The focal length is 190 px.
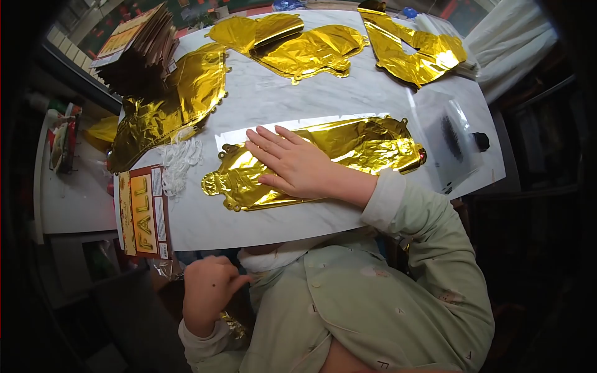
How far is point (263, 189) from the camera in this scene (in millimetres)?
333

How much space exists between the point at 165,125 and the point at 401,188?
1.620ft

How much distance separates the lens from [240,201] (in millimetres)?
329

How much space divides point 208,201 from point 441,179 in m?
0.501

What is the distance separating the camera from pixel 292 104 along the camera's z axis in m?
0.356

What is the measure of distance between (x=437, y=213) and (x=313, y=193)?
0.719 feet

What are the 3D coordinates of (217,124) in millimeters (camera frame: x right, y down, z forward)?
(-168, -111, 345)

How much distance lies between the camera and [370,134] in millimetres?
352

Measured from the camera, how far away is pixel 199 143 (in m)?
0.336

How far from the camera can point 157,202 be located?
0.307 meters

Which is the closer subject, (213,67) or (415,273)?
(415,273)

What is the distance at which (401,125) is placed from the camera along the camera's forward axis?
0.356 m

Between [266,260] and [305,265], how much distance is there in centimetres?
11.7

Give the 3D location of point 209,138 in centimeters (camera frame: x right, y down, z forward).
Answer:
(-18.2, -8.2, 34.1)

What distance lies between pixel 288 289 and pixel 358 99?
0.399m

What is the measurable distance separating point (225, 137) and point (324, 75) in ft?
0.802

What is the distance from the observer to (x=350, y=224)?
333 mm

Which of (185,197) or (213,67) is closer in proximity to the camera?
(185,197)

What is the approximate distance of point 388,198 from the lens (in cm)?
27.5

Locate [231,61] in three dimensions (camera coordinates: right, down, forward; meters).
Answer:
(-0.165, -0.280, 0.365)
